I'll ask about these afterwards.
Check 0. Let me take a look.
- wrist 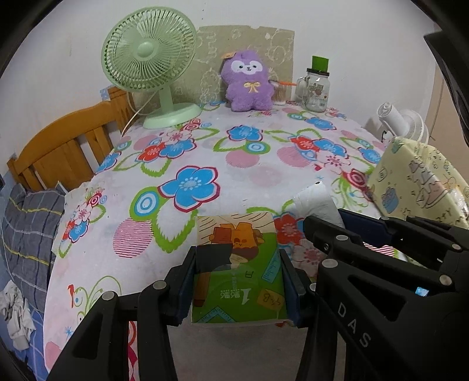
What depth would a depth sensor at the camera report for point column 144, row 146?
0.337 m from the camera.

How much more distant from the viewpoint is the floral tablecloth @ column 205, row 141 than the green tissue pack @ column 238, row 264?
The floral tablecloth @ column 205, row 141 is 0.233 m farther back.

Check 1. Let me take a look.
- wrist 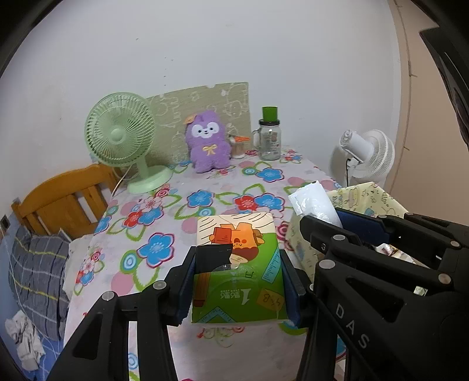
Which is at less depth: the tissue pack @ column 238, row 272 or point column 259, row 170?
Should be the tissue pack @ column 238, row 272.

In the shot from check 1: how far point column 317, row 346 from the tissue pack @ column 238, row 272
About 0.059 m.

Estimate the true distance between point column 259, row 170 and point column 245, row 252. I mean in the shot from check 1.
Close to 0.476 m.

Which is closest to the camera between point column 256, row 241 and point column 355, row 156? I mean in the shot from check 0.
Looks like point column 256, row 241.

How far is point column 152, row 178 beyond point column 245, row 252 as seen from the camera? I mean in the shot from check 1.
Around 0.448 m deeper.

